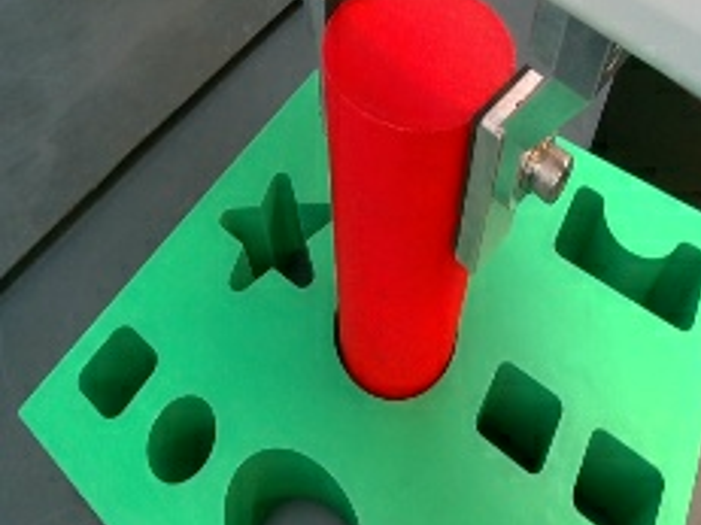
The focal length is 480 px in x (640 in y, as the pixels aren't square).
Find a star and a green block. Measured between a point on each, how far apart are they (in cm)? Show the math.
Star: at (277, 232), depth: about 24.2 cm
Green block: at (538, 496), depth: about 16.3 cm
Difference in the image plane: about 12.9 cm
Depth difference = 24.2 - 16.3 = 7.9 cm
Total distance = sqrt(difference in the image plane^2 + depth difference^2) = sqrt(12.9^2 + 7.9^2) = 15.1 cm
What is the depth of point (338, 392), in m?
0.18
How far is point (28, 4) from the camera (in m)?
0.28
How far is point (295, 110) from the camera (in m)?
0.25
